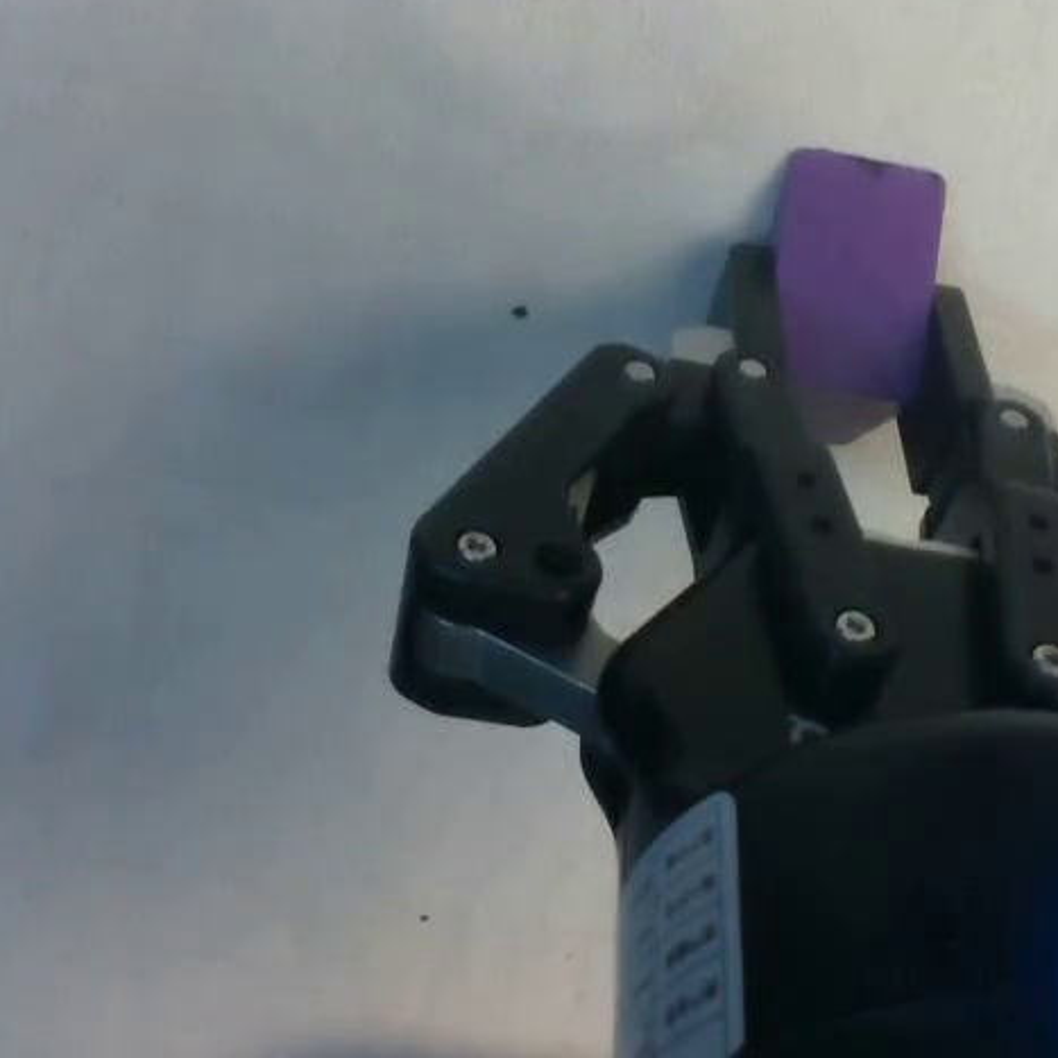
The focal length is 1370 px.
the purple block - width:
27 millimeters
